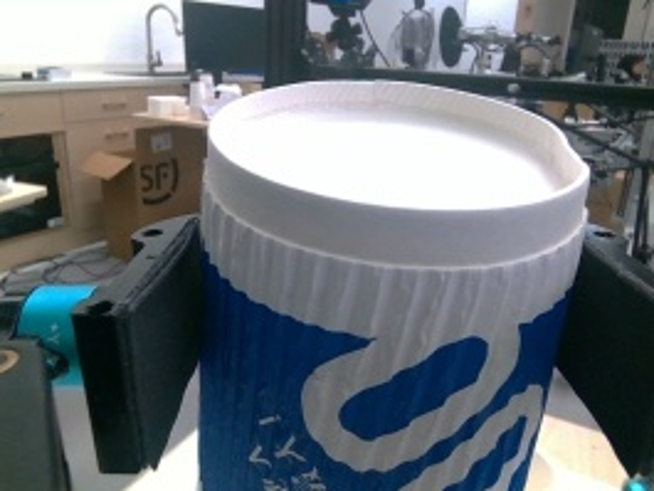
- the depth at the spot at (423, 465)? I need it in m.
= 0.071
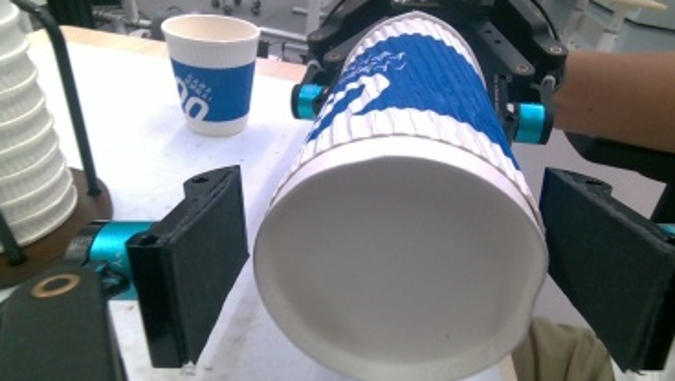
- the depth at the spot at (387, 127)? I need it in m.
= 0.072
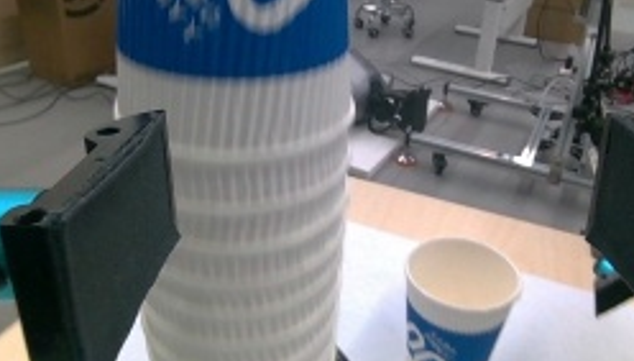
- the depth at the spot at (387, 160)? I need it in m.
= 1.964
